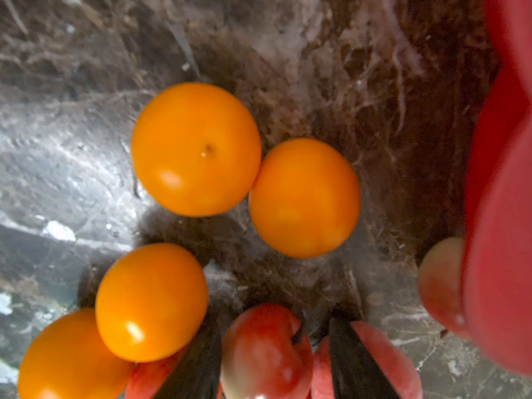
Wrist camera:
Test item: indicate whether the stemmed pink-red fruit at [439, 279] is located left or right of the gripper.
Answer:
right
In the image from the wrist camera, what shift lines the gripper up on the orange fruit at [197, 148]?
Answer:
1.8 cm to the left, 6.8 cm up
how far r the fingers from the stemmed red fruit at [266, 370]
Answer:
roughly 1.2 cm
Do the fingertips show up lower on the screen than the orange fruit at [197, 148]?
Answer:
yes
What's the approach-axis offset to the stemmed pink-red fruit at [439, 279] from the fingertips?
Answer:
roughly 1.3 cm
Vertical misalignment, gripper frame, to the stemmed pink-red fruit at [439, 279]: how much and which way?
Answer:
1.2 cm up
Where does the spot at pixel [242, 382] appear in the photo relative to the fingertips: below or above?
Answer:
below
